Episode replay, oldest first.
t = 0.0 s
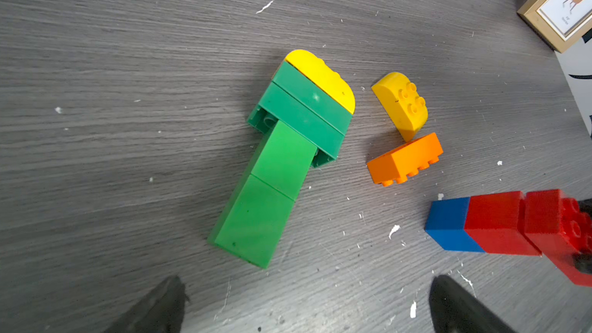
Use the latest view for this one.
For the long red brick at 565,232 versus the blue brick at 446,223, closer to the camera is the long red brick.
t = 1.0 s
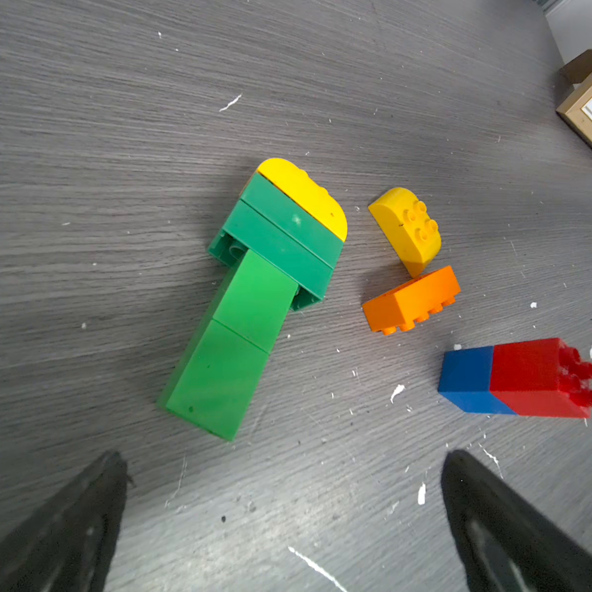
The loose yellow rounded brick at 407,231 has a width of 3.5 centimeters.
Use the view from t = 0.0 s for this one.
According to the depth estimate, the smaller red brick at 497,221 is 19.1 centimeters from the camera.
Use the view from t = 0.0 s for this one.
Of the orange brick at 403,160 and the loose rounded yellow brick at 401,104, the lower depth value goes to the orange brick.
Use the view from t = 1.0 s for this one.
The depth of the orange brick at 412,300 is 20.4 centimeters.
